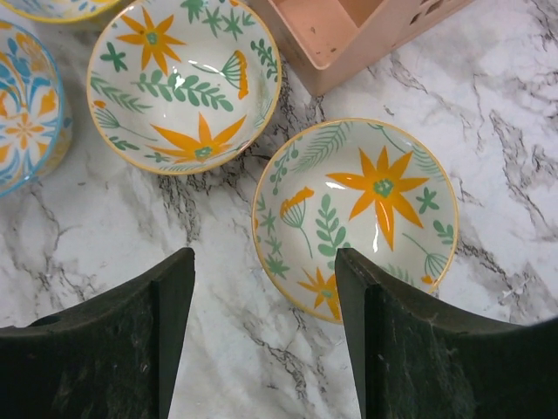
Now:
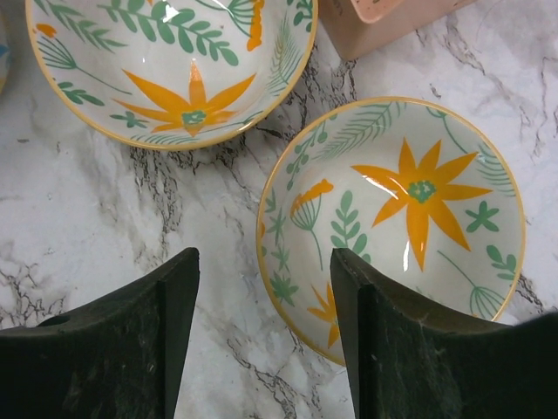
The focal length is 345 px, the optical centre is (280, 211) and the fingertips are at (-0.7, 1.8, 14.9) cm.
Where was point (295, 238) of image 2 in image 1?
[287, 233]
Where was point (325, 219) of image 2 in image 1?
[310, 218]
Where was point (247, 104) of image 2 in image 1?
[240, 137]
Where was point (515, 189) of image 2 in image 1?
[444, 175]
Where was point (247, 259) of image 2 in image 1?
[253, 257]
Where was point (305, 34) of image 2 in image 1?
[274, 83]
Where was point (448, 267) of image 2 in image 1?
[410, 244]
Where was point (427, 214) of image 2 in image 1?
[391, 205]
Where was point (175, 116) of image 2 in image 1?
[190, 152]
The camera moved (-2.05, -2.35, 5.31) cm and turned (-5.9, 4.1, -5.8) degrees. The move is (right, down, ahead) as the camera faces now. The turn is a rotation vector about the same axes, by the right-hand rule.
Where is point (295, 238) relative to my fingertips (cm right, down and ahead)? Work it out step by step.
Same point in image 1: (287, 233)
Lens distortion: small
Corrected for the turn = (287, 233) rotated by (5.9, -4.1, 5.8) degrees = (262, 197)
Shift in y = 197 - 238 = -41 px
Pixels from centre = 197 - 211 = -14 px
Depth = (focal length * move down - pixels from centre * move ahead) / shift = (345 * (-2.35) - (-14) * 5.31) / (-41) = (-810.75 - (-74.34)) / (-41) = -736.41 / (-41) = 18.0 cm
Right of the camera = (x - centre x) * depth / focal length = (295 - 280) * 18.0 / 345 = 0.8 cm
Down from the camera = (y - centre y) * depth / focal length = (238 - 211) * 18.0 / 345 = 1.4 cm
Offset = (right, down, depth) - fingertips = (0.8, 1.4, 18.0) - (-0.7, 1.8, 14.9) = (1.5, -0.4, 3.1) cm
Between the fingers? no
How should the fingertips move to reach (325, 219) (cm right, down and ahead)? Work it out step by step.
Same point in image 1: (310, 218)
Lens distortion: small
Corrected for the turn = (310, 218) rotated by (5.9, -4.1, 5.8) degrees = (286, 184)
Shift in x = 286 - 325 = -39 px
Pixels from centre = 286 - 280 = 6 px
Depth = (focal length * move right - pixels from centre * move ahead) / shift = (345 * (-2.05) - 6 * 5.31) / (-39) = (-707.25 - 31.86) / (-39) = -739.11 / (-39) = 19.0 cm
Right of the camera = (x - centre x) * depth / focal length = (325 - 280) * 19.0 / 345 = 2.5 cm
Down from the camera = (y - centre y) * depth / focal length = (219 - 211) * 19.0 / 345 = 0.4 cm
Offset = (right, down, depth) - fingertips = (2.5, 0.4, 19.0) - (-0.7, 1.8, 14.9) = (3.2, -1.4, 4.1) cm
Between the fingers? no
